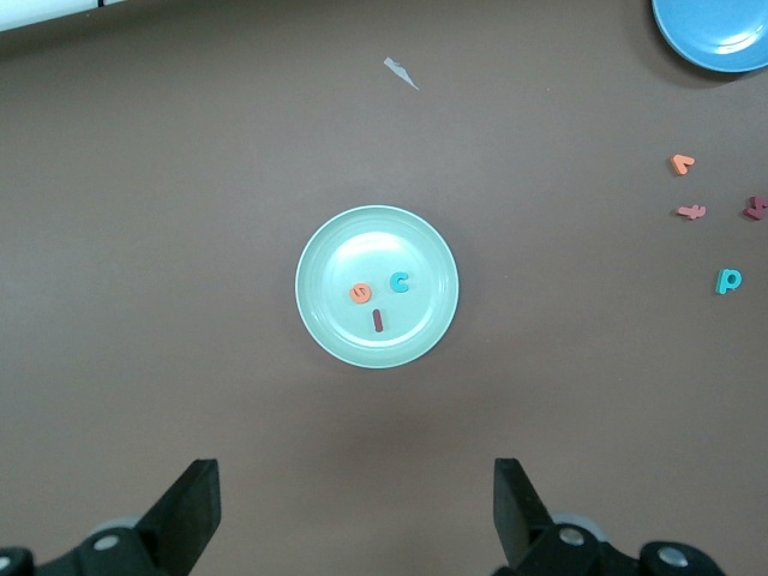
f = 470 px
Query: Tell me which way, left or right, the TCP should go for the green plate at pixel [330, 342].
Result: Left
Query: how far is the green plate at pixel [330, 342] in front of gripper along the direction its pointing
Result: 407 millimeters
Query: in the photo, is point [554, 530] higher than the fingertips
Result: No
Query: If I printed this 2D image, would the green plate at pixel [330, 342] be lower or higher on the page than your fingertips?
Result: Higher
